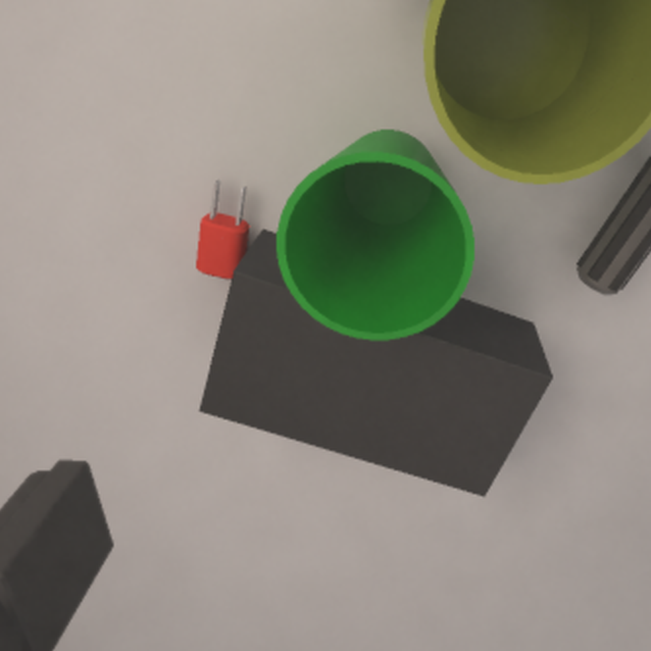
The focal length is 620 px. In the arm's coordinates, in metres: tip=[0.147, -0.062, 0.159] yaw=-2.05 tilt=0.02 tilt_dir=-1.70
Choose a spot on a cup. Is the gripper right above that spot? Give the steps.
Cup: at (377, 240)
Spot straight below the gripper: (408, 194)
Offset right in the picture ~ -0.014 m
Offset up in the picture ~ -0.018 m
Picture right, in the arm's axes = (cos(yaw), sin(yaw)) = (cos(-2.05), sin(-2.05)) = (-0.461, -0.887)
Picture up, in the arm's axes = (-sin(yaw), cos(yaw)) = (0.887, -0.461)
Move = offset right * picture right + offset up * picture up = -0.014 * (-0.461, -0.887) + (-0.018) * (0.887, -0.461) = (-0.010, 0.021) m
New position = tip + move = (0.147, -0.062) + (-0.010, 0.021) = (0.137, -0.041) m
Length of the move = sqrt((-0.010)**2 + 0.021**2) = 0.023 m
Lined up (within 0.02 m)? 0.023 >= 0.02, so no
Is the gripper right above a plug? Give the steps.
Plug: at (222, 238)
Spot straight below the gripper: (408, 194)
Offset right in the picture ~ -0.091 m
Offset up in the picture ~ -0.019 m
Picture right, in the arm's axes = (cos(yaw), sin(yaw)) = (cos(-2.05), sin(-2.05)) = (-0.461, -0.887)
Picture up, in the arm's axes = (-sin(yaw), cos(yaw)) = (0.887, -0.461)
Move = offset right * picture right + offset up * picture up = -0.091 * (-0.461, -0.887) + (-0.019) * (0.887, -0.461) = (0.025, 0.089) m
New position = tip + move = (0.147, -0.062) + (0.025, 0.089) = (0.172, 0.027) m
Length of the move = sqrt(0.025**2 + 0.089**2) = 0.092 m
Lined up (within 0.02 m)? 0.092 >= 0.02, so no
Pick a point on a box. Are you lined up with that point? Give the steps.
Box: at (377, 389)
Spot straight below the gripper: (408, 194)
Offset right in the picture ~ -0.013 m
Offset up in the picture ~ -0.079 m
Picture right, in the arm's axes = (cos(yaw), sin(yaw)) = (cos(-2.05), sin(-2.05)) = (-0.461, -0.887)
Picture up, in the arm's axes = (-sin(yaw), cos(yaw)) = (0.887, -0.461)
Move = offset right * picture right + offset up * picture up = -0.013 * (-0.461, -0.887) + (-0.079) * (0.887, -0.461) = (-0.064, 0.048) m
New position = tip + move = (0.147, -0.062) + (-0.064, 0.048) = (0.083, -0.014) m
Length of the move = sqrt((-0.064)**2 + 0.048**2) = 0.080 m
Lined up (within 0.02 m)? 0.080 >= 0.02, so no
